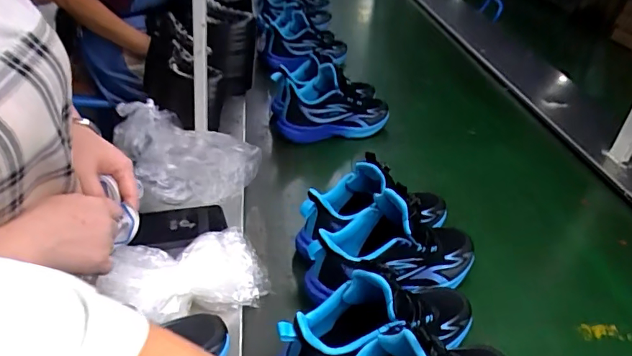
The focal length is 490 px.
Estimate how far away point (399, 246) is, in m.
0.654
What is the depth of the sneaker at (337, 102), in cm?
109.3
